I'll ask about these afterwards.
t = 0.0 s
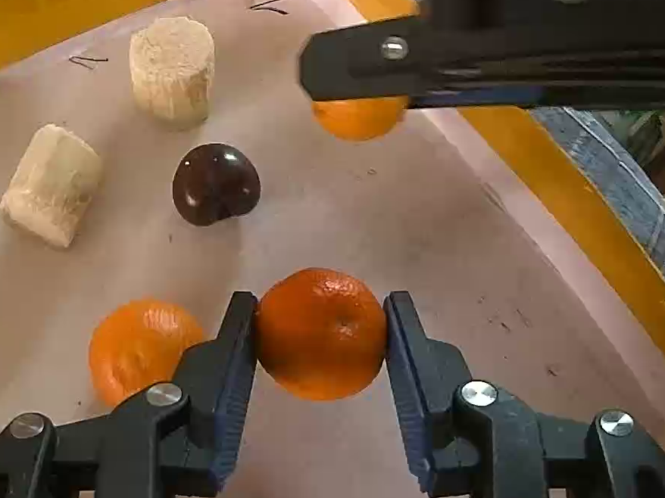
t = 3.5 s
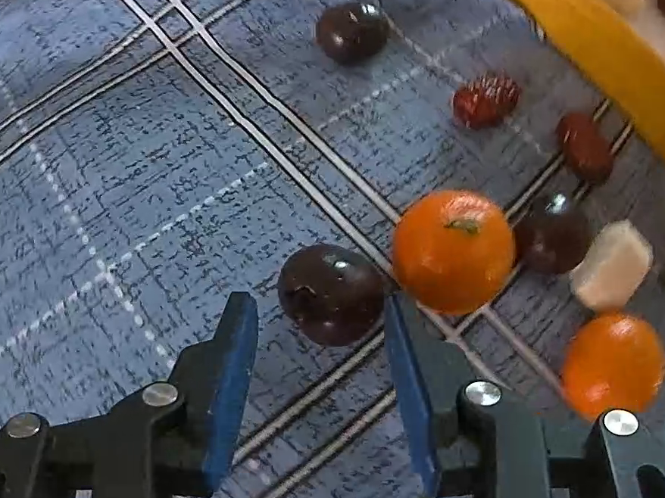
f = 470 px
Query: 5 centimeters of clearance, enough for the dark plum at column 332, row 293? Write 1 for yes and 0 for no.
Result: 1
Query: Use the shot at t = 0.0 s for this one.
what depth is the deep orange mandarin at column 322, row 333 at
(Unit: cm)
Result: 10.3
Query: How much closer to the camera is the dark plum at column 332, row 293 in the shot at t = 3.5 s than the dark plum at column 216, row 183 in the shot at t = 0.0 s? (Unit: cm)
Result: 2.7
